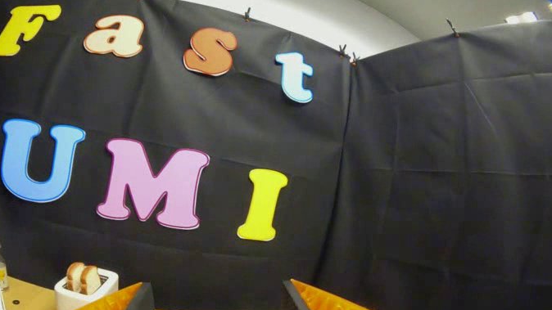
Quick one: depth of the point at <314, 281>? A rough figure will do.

41 in

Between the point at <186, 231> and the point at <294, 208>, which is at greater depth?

the point at <294, 208>

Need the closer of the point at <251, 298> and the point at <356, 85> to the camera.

the point at <251, 298>

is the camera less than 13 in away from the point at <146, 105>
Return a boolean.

false

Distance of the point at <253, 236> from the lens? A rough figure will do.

37 in

